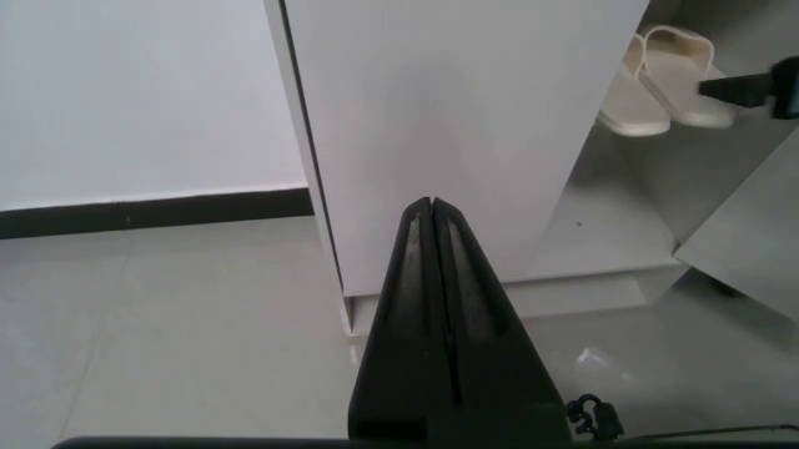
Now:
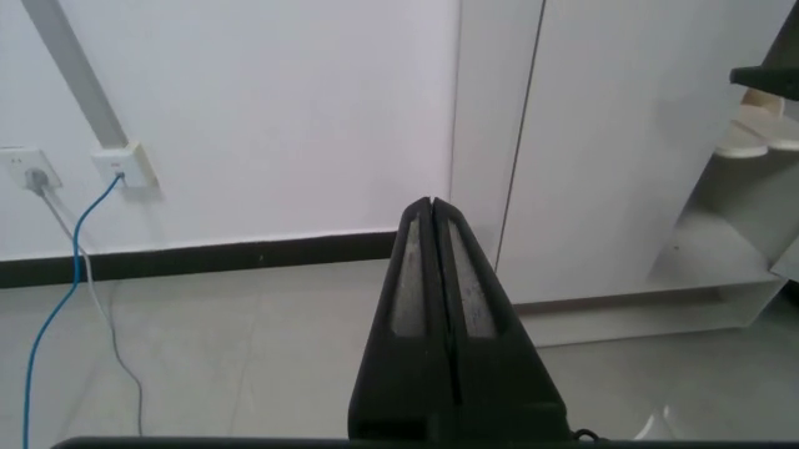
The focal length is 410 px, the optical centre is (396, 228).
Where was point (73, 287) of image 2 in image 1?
out of view
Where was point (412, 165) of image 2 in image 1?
[276, 117]
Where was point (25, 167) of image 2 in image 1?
out of view
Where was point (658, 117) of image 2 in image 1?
[495, 84]
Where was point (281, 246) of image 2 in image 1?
[143, 207]
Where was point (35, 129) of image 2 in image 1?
out of view
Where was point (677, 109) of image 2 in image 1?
[520, 73]
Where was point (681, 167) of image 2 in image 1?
[543, 147]
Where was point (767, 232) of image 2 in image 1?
[681, 211]
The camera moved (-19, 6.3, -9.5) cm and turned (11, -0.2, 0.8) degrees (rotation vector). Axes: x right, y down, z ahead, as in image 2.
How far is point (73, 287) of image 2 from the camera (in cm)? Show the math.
Same point in image 1: out of view, so can't triangulate
Depth ≈ 72.7 cm
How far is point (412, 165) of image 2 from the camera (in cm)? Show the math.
Same point in image 1: (276, 117)
Lens distortion: small
With the camera's turn undone = (276, 117) rotated by (-11, 0.2, -0.8) degrees = (280, 200)
Parallax in x = 280 − 412 = -132 px
Pixels from centre = 280 − 396 = -116 px
Depth = (focal length × move right − pixels from centre × move ahead) ÷ parallax = (410 × (-19) − (-116) × (-9.5)) ÷ (-132) = (-7790 − 1102) ÷ (-132) = -8892 ÷ (-132) = 67.4 cm
